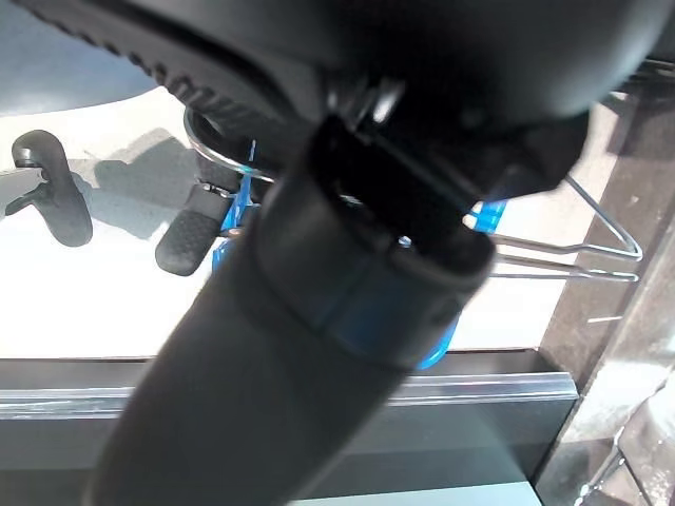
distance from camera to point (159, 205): 50 cm
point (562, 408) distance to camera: 62 cm
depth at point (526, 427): 64 cm
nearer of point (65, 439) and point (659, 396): point (65, 439)
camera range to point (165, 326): 59 cm
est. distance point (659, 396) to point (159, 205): 96 cm
